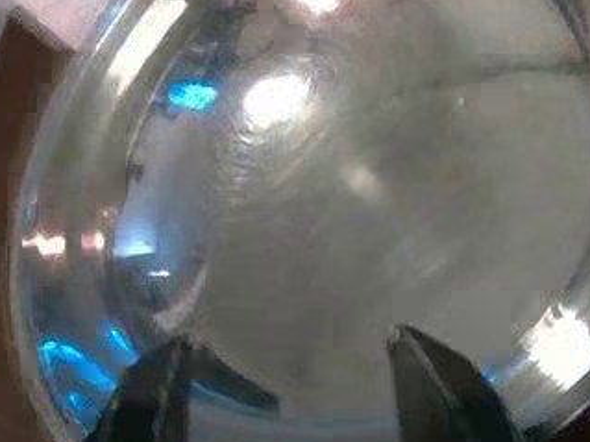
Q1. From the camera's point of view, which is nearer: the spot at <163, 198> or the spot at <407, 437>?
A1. the spot at <407, 437>

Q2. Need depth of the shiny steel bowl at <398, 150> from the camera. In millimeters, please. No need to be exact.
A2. 185 millimetres

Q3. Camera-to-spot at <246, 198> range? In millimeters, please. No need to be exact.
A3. 201 millimetres

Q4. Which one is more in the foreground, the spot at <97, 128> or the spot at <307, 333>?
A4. the spot at <307, 333>

